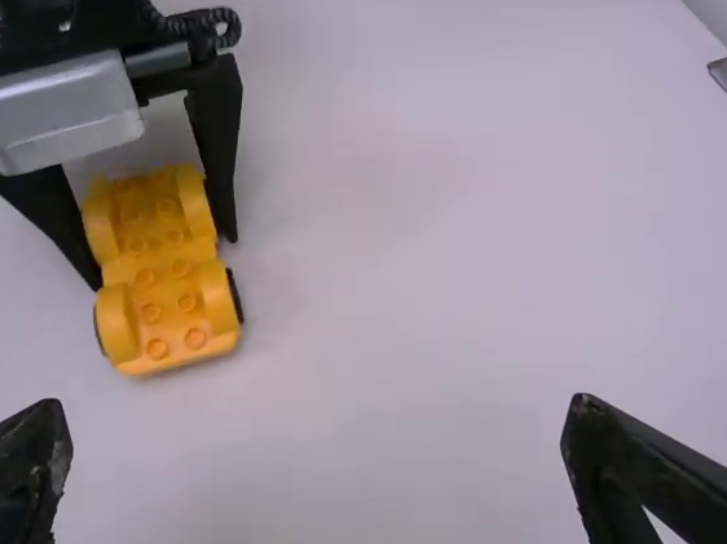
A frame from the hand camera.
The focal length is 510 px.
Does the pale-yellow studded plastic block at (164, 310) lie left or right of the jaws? left
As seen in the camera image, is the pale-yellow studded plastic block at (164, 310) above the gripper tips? yes
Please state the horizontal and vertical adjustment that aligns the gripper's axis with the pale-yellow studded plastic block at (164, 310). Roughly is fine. 0.07 m left, 0.05 m down
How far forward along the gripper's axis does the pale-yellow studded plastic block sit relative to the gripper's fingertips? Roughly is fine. 0.11 m
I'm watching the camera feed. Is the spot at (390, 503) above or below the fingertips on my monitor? below
